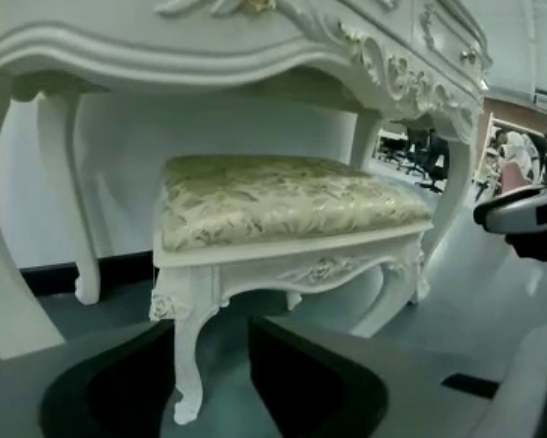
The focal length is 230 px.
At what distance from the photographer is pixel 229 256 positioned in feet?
0.611

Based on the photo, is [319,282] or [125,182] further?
[125,182]

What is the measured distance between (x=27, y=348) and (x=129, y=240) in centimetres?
45.8

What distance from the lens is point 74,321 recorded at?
0.437 m

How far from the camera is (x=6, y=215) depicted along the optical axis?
12.18 inches

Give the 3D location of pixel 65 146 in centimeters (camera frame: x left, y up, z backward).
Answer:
(38.0, 13.8, -29.8)

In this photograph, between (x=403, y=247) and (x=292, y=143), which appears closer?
(x=403, y=247)

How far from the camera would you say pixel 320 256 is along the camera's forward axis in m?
0.244

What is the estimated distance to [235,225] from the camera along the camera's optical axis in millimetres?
182

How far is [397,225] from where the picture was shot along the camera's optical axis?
0.923 ft

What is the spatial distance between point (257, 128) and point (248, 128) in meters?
0.029

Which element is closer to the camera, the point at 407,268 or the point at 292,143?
the point at 407,268

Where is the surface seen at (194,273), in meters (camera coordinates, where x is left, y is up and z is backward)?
(0.065, -0.047, -0.183)

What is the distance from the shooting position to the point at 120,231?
0.518m

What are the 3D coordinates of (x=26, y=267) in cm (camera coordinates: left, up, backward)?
(64.4, -14.5, -37.7)

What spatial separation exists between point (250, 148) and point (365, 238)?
0.465m

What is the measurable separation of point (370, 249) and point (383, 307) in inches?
6.77

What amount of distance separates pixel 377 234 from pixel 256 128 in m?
0.474

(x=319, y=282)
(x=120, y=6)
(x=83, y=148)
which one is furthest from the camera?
(x=83, y=148)

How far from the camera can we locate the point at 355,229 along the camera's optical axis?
0.806ft

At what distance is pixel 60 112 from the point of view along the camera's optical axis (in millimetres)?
265

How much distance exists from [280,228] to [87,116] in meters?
0.503

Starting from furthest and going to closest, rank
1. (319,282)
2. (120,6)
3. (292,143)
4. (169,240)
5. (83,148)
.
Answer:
(292,143) → (83,148) → (319,282) → (169,240) → (120,6)
